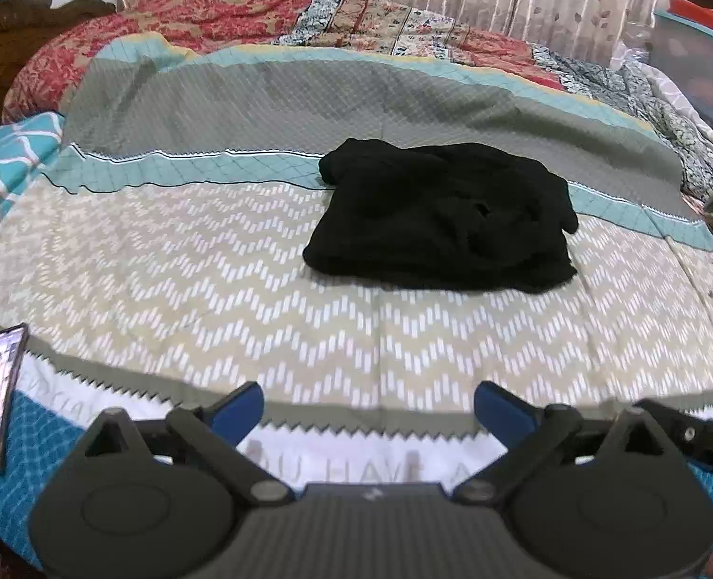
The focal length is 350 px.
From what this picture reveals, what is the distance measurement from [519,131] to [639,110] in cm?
58.2

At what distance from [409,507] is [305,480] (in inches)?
6.27

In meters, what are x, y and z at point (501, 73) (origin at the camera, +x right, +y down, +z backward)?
(0.269, -0.418, -0.543)

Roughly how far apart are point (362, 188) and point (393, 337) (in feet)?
0.425

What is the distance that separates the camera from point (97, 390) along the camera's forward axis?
204mm

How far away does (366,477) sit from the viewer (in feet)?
0.624

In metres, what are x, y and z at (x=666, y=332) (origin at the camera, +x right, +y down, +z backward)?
(0.321, 0.040, -0.260)

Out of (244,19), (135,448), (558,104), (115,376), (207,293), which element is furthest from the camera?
(244,19)

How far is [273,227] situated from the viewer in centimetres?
34.2

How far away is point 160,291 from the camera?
27.4cm

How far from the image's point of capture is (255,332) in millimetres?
259

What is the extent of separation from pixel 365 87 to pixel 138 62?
1.486 ft

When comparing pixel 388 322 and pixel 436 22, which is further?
pixel 436 22

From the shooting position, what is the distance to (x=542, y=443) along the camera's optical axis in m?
0.070

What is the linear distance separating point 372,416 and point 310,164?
334 millimetres

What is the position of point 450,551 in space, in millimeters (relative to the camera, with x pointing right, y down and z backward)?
(14, 40, -42)

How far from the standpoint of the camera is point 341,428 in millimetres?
213

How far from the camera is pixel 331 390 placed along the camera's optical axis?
231 millimetres

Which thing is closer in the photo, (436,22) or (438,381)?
(438,381)

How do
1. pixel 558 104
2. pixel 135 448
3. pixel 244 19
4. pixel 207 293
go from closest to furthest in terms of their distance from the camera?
1. pixel 135 448
2. pixel 207 293
3. pixel 558 104
4. pixel 244 19

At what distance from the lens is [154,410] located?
0.203 m

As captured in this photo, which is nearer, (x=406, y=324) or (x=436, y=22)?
(x=406, y=324)

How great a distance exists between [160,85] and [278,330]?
1.860 feet
